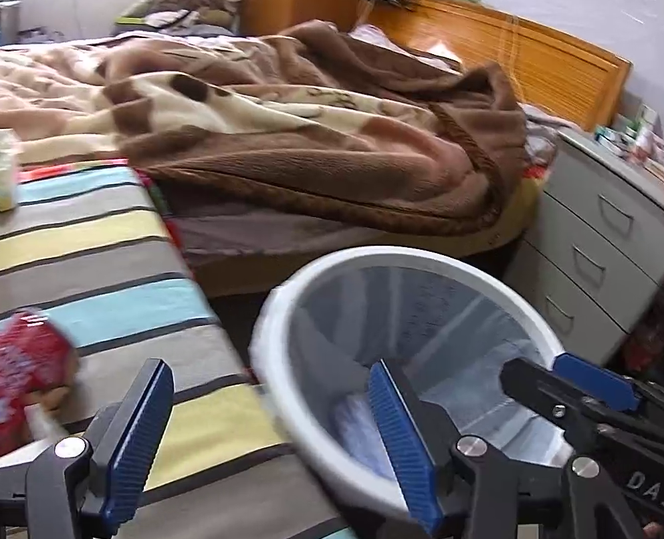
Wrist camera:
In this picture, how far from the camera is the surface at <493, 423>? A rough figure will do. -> 33 cm
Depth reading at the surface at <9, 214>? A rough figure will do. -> 29 cm
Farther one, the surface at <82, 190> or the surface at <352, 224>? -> the surface at <352, 224>
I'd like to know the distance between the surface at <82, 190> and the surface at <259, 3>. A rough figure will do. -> 220 cm
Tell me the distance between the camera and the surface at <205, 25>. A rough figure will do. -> 198 cm
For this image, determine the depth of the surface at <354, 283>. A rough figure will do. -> 35 cm
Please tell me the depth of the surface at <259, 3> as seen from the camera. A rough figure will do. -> 199 cm
